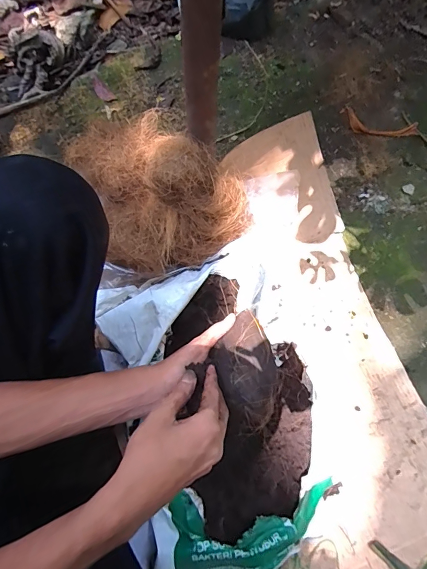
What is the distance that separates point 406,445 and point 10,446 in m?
0.61

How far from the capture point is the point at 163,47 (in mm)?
816

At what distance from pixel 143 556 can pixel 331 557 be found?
280 mm

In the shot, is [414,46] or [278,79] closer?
[278,79]

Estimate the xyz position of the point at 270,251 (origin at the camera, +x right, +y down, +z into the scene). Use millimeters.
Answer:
(109, -70, 716)

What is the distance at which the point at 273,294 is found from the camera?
2.217 ft

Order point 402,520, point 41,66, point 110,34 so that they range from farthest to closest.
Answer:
point 110,34 > point 41,66 > point 402,520

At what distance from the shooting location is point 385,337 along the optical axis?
2.354 ft

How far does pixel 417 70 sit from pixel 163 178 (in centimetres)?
79.5

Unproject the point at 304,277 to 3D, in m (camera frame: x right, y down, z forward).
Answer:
(0.174, -0.020, 0.730)

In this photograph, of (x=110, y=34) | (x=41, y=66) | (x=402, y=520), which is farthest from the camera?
(x=110, y=34)

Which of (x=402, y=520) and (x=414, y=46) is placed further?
(x=414, y=46)

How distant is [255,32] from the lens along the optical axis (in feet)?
2.69

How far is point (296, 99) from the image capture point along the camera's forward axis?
822 mm

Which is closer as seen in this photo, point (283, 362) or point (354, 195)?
point (283, 362)

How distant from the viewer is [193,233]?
57.9cm

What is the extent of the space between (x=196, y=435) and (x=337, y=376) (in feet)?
1.35

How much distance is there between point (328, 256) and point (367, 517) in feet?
1.40

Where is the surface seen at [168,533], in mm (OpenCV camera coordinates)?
(-63, 327, 533)

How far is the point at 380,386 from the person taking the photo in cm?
68.9

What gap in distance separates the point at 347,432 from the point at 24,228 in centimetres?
61.1

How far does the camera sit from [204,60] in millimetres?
412

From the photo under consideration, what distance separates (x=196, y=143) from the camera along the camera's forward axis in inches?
21.38
